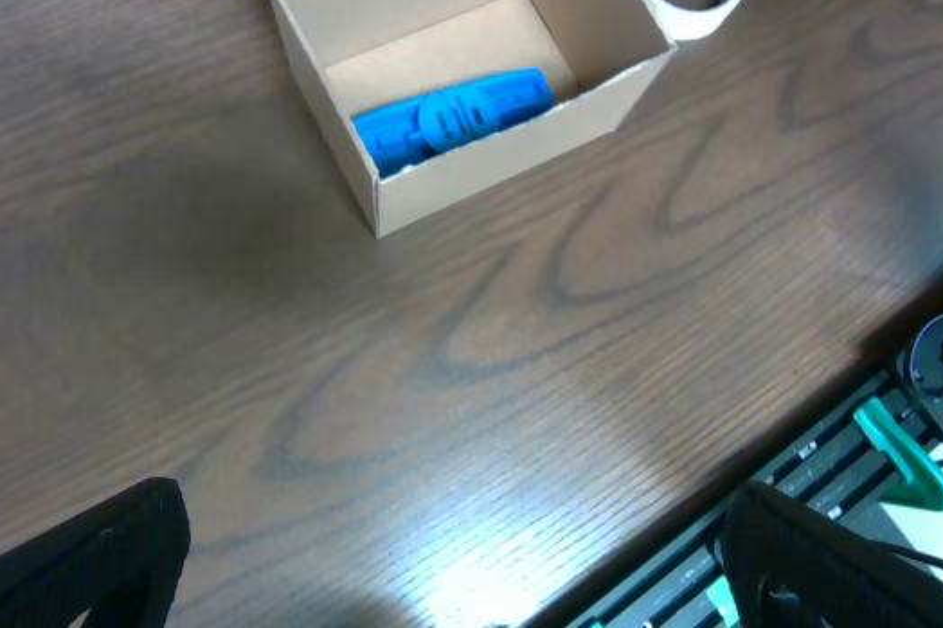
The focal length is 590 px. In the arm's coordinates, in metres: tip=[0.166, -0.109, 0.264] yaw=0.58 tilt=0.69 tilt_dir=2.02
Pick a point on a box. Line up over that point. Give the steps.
Box: at (387, 40)
Where the gripper would land: (401, 458)
Gap right in the image ~ -0.020 m
Gap up in the image ~ 0.289 m
Image right, in the arm's axes = (cos(yaw), sin(yaw)) = (cos(0.58), sin(0.58)) = (0.836, 0.548)
Image up, in the arm's axes = (-sin(yaw), cos(yaw)) = (-0.548, 0.836)
Move = gap right * image right + gap up * image up = -0.020 * (0.836, 0.548) + 0.289 * (-0.548, 0.836) = (-0.175, 0.231) m
New position = tip + move = (0.166, -0.109) + (-0.175, 0.231) = (-0.009, 0.122) m
Distance to move = sqrt((-0.175)**2 + 0.231**2) = 0.290 m
Lined up already (within 0.02 m)? 0.290 >= 0.02, so no
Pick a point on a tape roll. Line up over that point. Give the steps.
Tape roll: at (688, 24)
Where the gripper would land: (401, 458)
Gap right in the image ~ 0.200 m
Gap up in the image ~ 0.313 m
Image right, in the arm's axes = (cos(yaw), sin(yaw)) = (cos(0.58), sin(0.58)) = (0.836, 0.548)
Image up, in the arm's axes = (-sin(yaw), cos(yaw)) = (-0.548, 0.836)
Move = gap right * image right + gap up * image up = 0.200 * (0.836, 0.548) + 0.313 * (-0.548, 0.836) = (-0.004, 0.371) m
New position = tip + move = (0.166, -0.109) + (-0.004, 0.371) = (0.162, 0.262) m
Distance to move = sqrt((-0.004)**2 + 0.371**2) = 0.371 m
Lined up already (within 0.02 m)? 0.371 >= 0.02, so no
